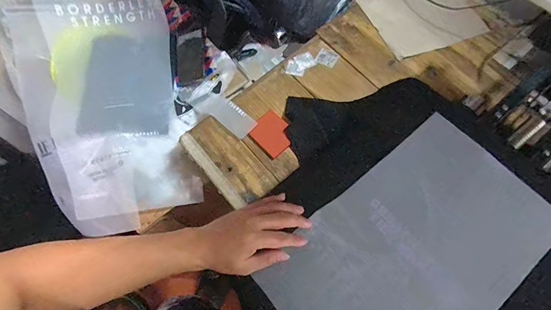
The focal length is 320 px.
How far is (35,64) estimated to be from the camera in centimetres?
84.2

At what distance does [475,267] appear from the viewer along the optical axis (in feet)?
1.476

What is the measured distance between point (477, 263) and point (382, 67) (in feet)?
1.505

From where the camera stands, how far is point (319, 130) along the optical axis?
664 millimetres

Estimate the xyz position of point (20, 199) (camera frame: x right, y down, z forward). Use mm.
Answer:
(-882, 155, 1114)

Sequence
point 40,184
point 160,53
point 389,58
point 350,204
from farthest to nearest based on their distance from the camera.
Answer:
point 40,184
point 160,53
point 389,58
point 350,204

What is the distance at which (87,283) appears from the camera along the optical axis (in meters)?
0.356

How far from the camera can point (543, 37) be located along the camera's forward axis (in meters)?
0.750

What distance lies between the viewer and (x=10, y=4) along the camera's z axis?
774 mm

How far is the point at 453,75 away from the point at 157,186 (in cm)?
74.0

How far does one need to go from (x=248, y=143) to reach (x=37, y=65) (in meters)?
0.620

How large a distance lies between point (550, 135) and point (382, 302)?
469 millimetres

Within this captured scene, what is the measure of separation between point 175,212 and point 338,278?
42.7 centimetres

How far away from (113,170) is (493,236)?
2.529 feet

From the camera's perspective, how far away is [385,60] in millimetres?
750

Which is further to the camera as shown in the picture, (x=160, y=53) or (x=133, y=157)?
(x=160, y=53)

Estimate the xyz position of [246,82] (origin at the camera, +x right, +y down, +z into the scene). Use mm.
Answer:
(-71, -181, 804)

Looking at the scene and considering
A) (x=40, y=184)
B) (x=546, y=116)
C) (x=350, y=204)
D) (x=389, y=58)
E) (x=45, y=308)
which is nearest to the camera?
(x=45, y=308)

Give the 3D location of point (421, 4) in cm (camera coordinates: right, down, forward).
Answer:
(38.4, -39.5, 84.5)

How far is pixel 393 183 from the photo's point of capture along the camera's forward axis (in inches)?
19.79

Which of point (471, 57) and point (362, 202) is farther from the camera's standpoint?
point (471, 57)

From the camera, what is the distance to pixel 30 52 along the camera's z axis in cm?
82.0

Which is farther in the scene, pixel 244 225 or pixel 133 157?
pixel 133 157
